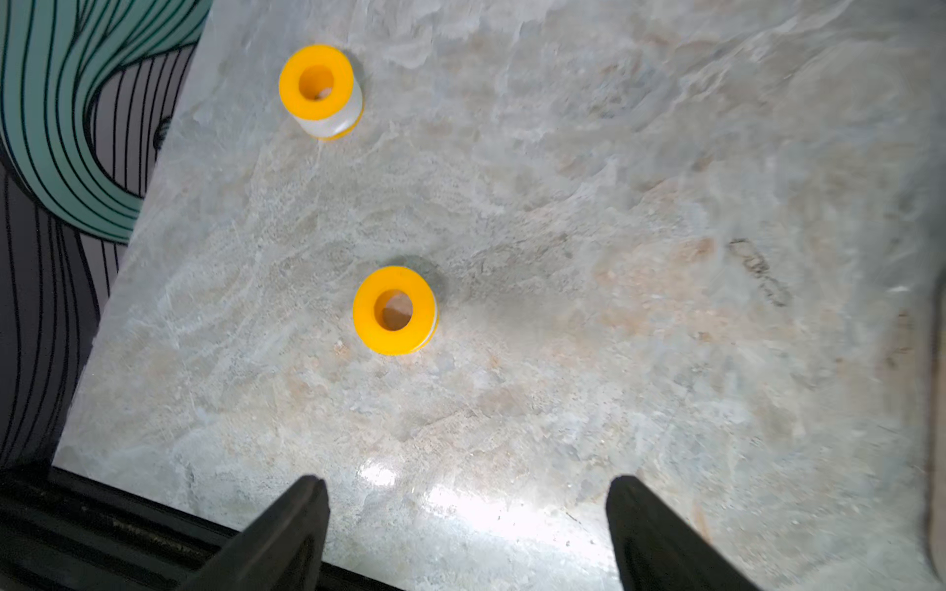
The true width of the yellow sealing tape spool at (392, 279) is 6.3 centimeters.
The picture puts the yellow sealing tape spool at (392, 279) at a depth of 24.9 centimeters.
